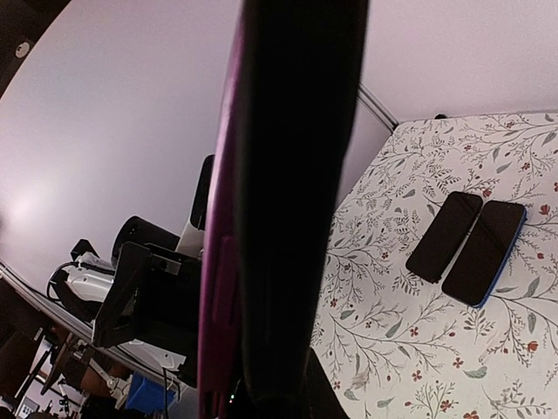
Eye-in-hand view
1. Estimate the distance from the camera to the point at column 320, row 350. Report lengths in centimeters. Digits only.
45.8
2. Report the depth value at the point at column 64, row 252. Report lengths in centimeters. Digits only.
64.8
3. Let me know the depth of the point at column 379, row 48. Report lengths in centimeters. Digits only.
55.4
4. how far away is the point at column 391, row 152 from the point at column 381, row 269
Report lengths in centimeters. Digits only.
33.2
5. depth from camera for the point at column 391, row 152
Report lengths in centimeters. Digits only.
67.9
6. Estimate the extra distance from the camera to the point at column 162, row 401 compared with the point at column 490, row 178. Report lengths in centimeters. Digits only.
36.2
